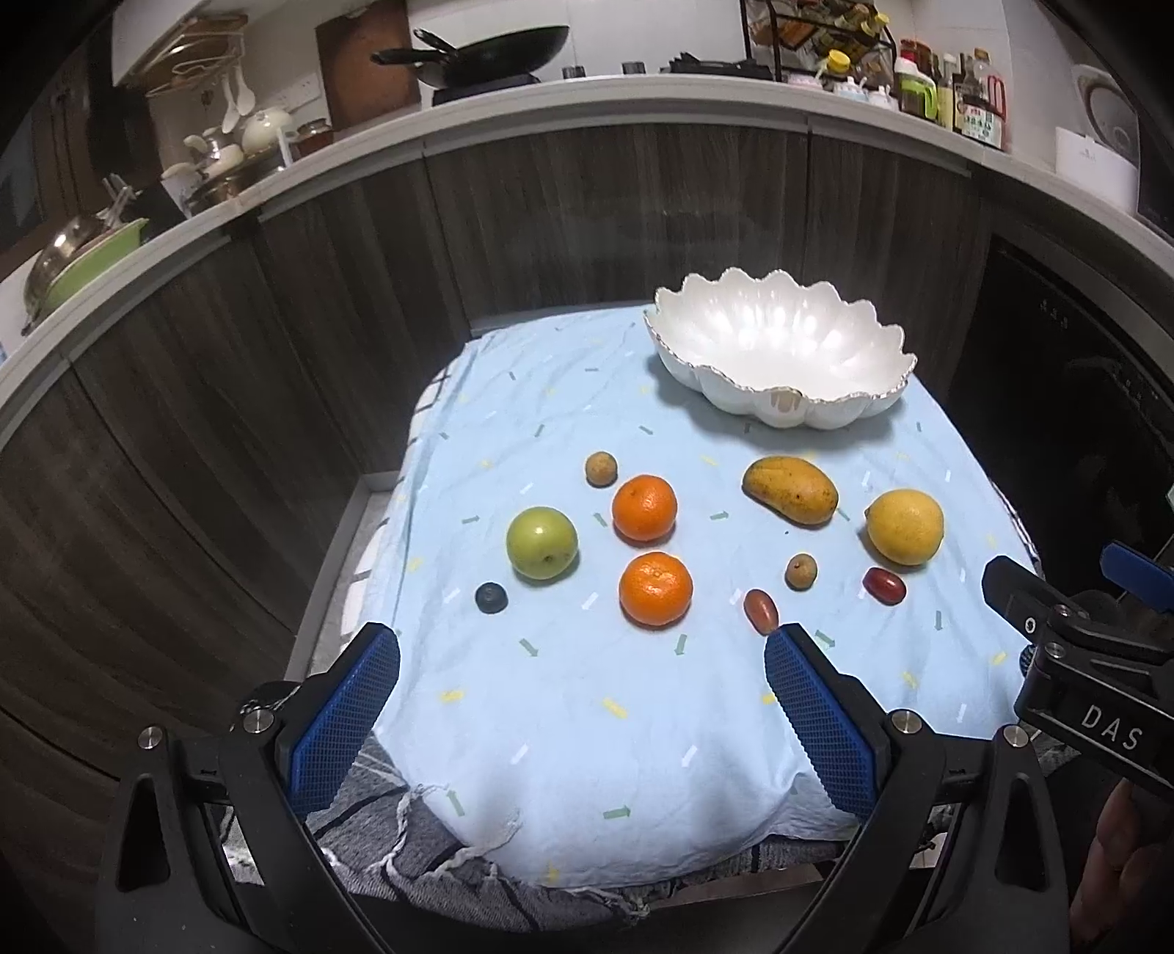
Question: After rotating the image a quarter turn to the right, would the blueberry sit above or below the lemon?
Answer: above

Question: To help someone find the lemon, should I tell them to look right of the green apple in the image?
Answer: yes

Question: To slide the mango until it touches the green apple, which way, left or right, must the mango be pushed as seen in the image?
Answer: left

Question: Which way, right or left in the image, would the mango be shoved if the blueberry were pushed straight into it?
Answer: right

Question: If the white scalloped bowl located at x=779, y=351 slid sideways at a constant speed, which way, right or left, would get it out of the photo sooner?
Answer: right

